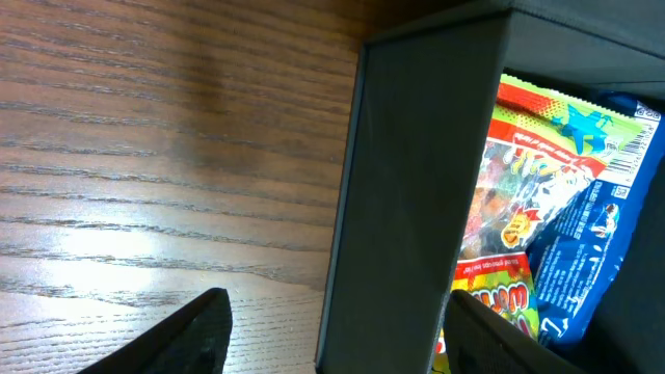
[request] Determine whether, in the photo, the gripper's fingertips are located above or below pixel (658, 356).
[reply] above
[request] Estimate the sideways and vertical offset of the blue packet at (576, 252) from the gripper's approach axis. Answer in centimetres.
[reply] 14.3 to the right, then 5.1 down
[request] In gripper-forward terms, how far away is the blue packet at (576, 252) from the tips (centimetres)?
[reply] 9.1
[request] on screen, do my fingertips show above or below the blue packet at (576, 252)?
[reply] below
